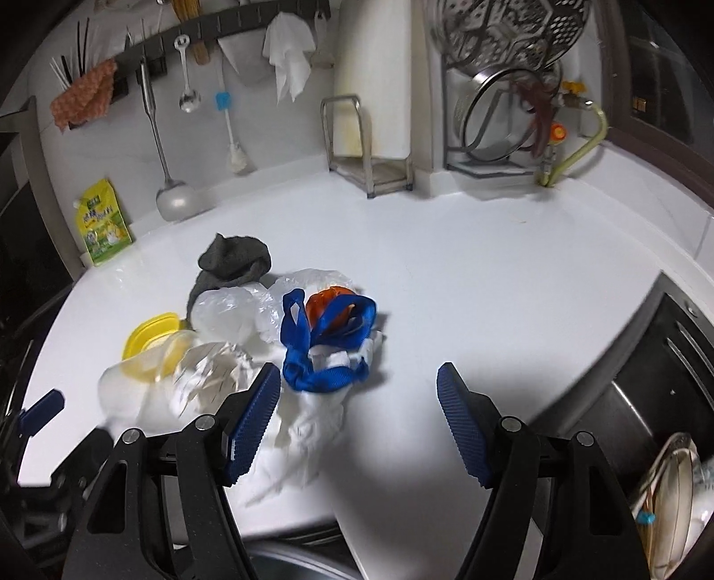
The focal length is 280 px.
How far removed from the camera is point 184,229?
441 millimetres

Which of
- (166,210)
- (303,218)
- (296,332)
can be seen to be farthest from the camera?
(166,210)

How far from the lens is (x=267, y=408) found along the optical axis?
9.7cm

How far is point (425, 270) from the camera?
0.264 meters

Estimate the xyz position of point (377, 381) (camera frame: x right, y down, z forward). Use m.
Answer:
(0.013, 0.052, 0.180)

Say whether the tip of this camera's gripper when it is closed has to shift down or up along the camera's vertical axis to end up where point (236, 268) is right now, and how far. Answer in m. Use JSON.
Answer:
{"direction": "up", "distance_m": 0.065}

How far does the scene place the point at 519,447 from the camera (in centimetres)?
6.0

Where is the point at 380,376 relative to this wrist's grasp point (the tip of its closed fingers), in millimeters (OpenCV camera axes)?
(14, 12, 53)

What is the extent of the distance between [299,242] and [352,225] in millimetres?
73

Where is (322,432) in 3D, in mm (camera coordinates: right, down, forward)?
(-20, 72, 143)

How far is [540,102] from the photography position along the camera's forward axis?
218 mm

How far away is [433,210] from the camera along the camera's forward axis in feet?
1.195

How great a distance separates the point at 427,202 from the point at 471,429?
0.373 meters

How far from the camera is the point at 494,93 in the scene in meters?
0.236

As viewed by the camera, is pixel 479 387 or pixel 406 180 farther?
pixel 406 180

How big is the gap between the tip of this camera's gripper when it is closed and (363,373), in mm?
32

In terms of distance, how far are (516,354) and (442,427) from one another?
0.084m

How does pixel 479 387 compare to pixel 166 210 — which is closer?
pixel 479 387

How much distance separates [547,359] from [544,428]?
5.8cm

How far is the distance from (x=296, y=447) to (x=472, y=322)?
15.9cm

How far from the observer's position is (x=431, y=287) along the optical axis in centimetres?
24.5

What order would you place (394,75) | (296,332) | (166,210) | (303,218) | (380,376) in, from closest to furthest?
(296,332) < (380,376) < (394,75) < (303,218) < (166,210)

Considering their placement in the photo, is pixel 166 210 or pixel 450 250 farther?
pixel 166 210

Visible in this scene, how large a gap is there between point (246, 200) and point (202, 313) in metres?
0.412

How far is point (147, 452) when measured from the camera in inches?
2.25

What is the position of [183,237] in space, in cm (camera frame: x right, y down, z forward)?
(-31.4, -12.2, 41.0)

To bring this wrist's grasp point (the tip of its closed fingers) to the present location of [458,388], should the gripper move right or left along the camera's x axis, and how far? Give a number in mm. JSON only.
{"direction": "right", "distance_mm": 36}
